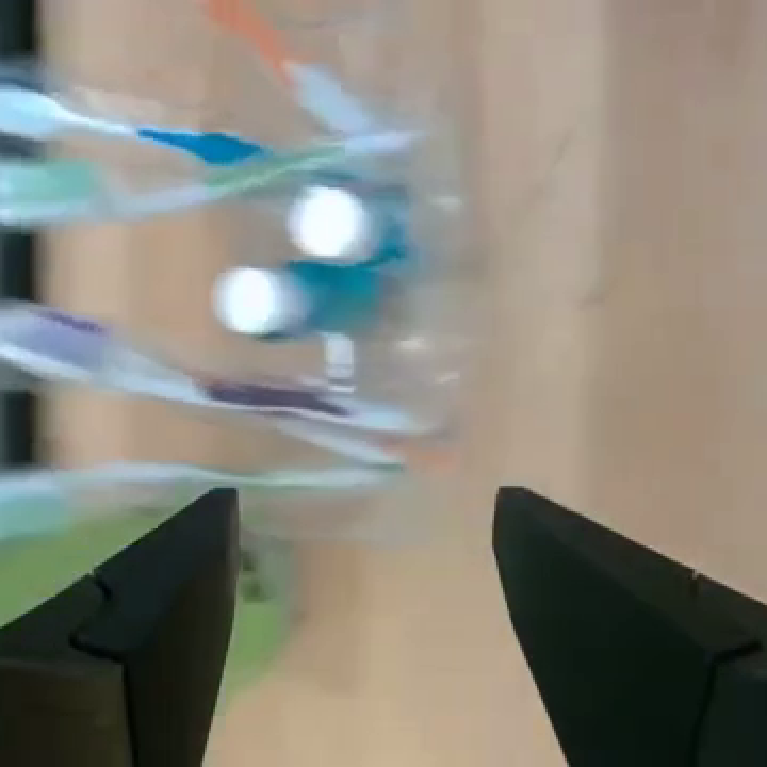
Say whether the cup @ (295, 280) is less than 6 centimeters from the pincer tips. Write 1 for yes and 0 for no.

0

